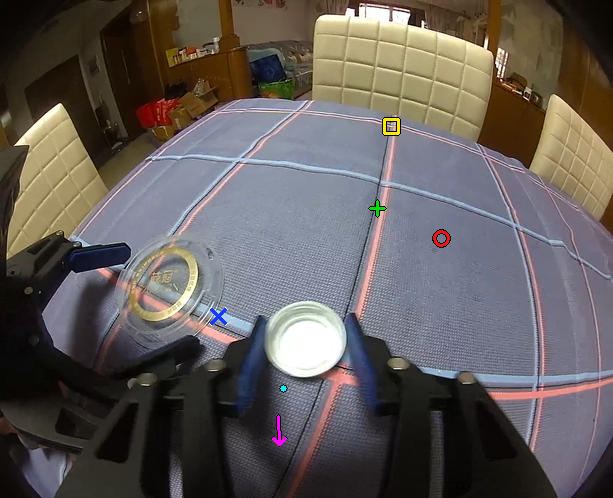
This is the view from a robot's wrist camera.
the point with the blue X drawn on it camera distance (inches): 5.1
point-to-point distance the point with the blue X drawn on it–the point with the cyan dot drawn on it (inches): 2.2
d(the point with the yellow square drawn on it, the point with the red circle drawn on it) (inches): 8.6
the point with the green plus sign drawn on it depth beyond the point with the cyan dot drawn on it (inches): 2.9
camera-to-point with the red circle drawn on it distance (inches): 6.4
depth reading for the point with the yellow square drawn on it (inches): 11.3
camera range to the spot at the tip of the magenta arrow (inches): 3.5
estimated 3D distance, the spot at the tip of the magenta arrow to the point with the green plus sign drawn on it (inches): 6.9
